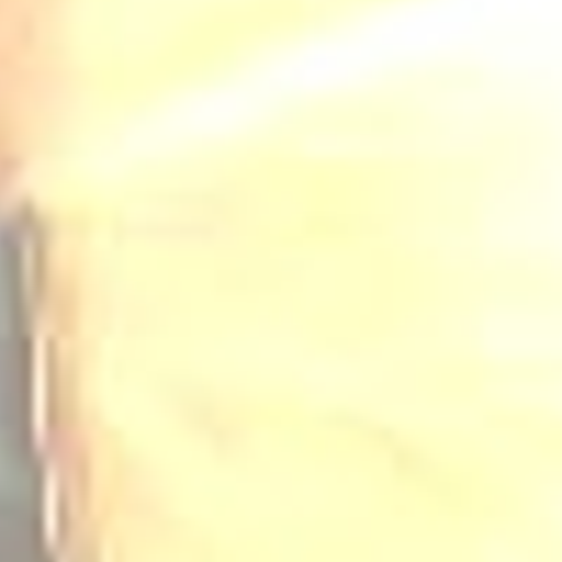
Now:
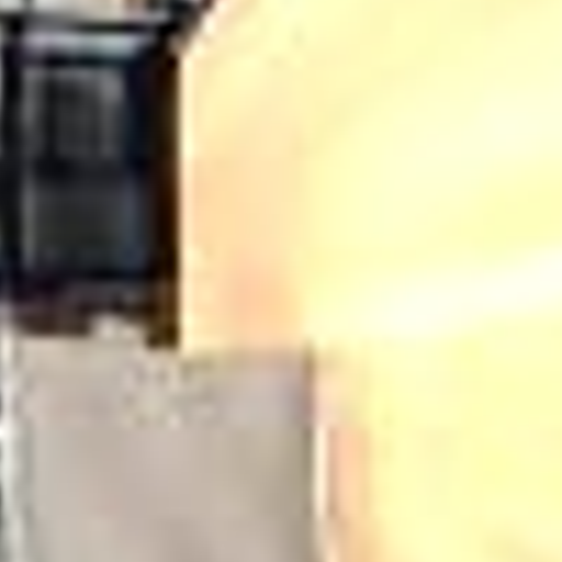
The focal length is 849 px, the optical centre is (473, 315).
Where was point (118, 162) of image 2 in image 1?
out of view
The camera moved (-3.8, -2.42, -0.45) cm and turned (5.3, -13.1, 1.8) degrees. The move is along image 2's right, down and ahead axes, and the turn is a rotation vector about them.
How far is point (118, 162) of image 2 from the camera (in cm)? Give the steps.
Same point in image 1: out of view, so can't triangulate
Estimated depth: about 264.2 cm
